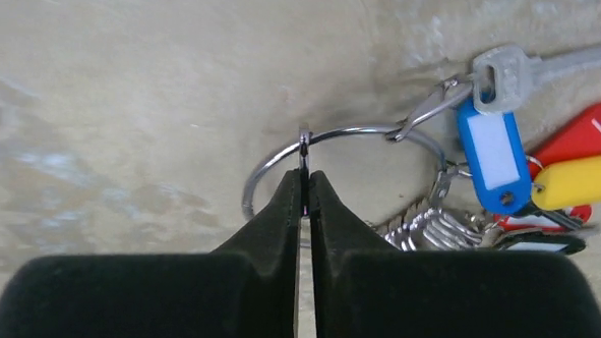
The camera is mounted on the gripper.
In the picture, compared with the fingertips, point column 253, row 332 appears lower.
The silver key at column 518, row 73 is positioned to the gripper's right.
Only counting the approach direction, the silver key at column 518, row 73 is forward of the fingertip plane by 2.8cm.
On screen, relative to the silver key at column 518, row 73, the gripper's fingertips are lower.
